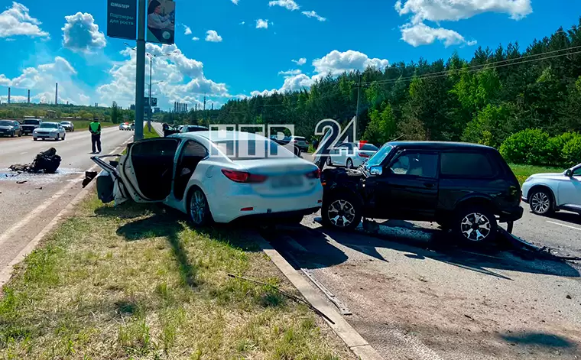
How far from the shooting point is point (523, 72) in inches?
1988

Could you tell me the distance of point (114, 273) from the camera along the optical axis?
4.55 meters

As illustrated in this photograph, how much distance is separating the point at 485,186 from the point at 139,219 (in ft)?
18.3

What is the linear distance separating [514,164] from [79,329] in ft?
101

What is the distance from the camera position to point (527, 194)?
10.7 meters

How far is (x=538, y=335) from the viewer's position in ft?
12.6

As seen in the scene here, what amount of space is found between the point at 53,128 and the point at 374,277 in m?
33.9

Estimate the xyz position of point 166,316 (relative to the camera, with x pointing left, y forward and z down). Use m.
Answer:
(1.01, 3.59, 1.11)

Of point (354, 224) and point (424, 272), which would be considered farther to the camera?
point (354, 224)

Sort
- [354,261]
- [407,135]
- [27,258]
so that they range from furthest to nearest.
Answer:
[407,135] → [354,261] → [27,258]

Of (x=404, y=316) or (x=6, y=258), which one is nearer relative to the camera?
(x=404, y=316)

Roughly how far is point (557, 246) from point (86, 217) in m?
7.69

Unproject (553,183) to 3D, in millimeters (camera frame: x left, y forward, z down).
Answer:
(-6083, 10195, 89)

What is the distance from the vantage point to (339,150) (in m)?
24.3

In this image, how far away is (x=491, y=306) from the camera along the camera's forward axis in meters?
4.45

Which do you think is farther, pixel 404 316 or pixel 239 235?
pixel 239 235

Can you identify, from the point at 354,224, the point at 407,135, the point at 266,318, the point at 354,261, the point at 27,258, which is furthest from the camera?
the point at 407,135

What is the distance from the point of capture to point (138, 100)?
482 inches

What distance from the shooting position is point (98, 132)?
22266 millimetres

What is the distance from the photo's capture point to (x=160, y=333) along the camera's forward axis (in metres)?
3.31

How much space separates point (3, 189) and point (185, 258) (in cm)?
757

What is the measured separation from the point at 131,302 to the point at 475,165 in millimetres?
5591

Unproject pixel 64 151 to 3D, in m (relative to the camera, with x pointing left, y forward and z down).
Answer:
(11.76, 22.91, -1.47)
